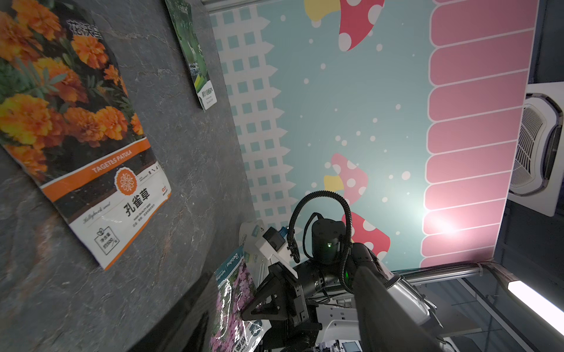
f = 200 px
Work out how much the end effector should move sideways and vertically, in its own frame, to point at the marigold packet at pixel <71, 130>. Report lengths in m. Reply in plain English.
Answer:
Aligning the claw with the marigold packet at pixel <71, 130> in the end effector's frame takes 0.153 m to the left and 0.049 m up.
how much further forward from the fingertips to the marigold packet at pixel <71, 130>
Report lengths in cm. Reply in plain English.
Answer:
The forward offset of the marigold packet at pixel <71, 130> from the gripper's fingertips along the gripper's axis is 7.6 cm.
